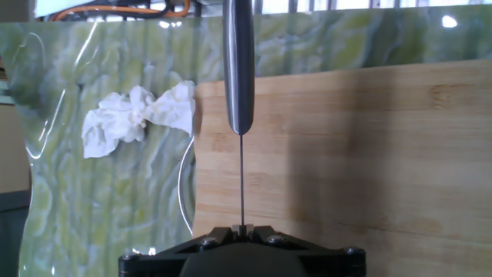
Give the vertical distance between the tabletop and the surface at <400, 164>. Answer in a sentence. It's 2.0 centimetres up.
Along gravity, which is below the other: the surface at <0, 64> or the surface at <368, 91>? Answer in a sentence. It's the surface at <368, 91>.
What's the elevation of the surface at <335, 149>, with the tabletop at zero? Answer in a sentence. Its height is 1.9 centimetres.
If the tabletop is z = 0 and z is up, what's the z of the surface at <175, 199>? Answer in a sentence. It's 0.0 centimetres up.
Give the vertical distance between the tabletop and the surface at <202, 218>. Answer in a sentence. Its height is 2.0 centimetres.
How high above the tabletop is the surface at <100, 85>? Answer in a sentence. It's 0.0 centimetres up.
